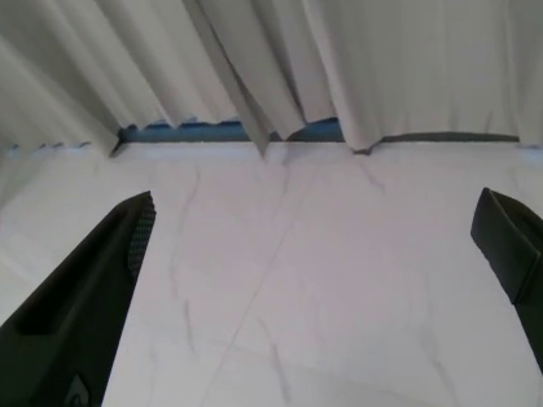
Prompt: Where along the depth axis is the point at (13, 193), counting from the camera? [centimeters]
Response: ~246.4cm

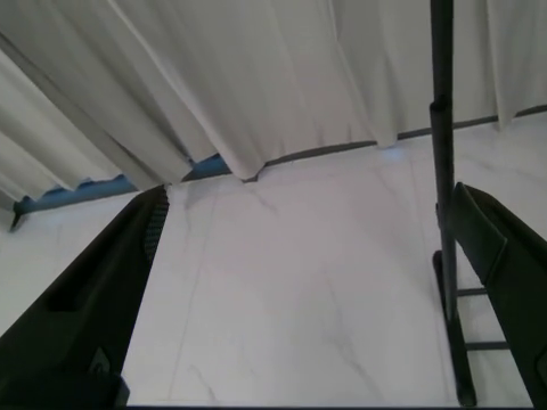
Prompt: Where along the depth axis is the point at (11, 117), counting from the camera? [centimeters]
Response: ~158.1cm

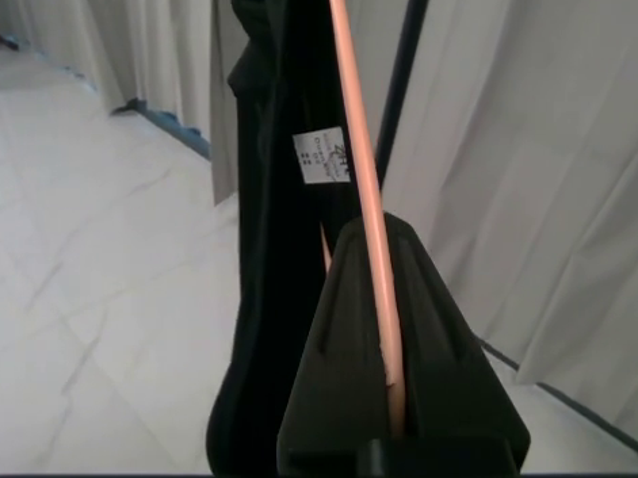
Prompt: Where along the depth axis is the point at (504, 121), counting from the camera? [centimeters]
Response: ~114.6cm

